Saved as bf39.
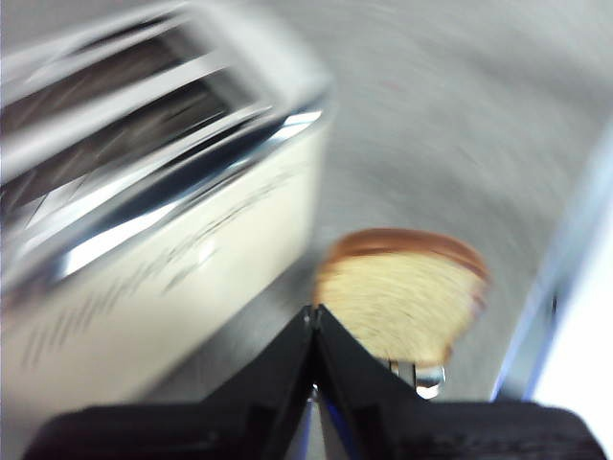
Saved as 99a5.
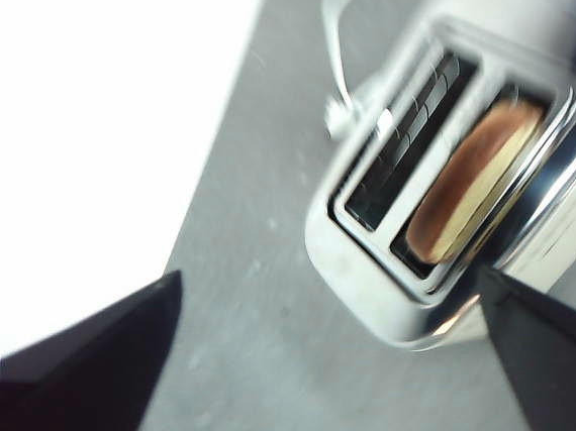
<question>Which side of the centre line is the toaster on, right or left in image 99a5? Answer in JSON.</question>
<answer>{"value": "right"}</answer>
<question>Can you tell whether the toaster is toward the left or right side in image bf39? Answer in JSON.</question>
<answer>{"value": "left"}</answer>
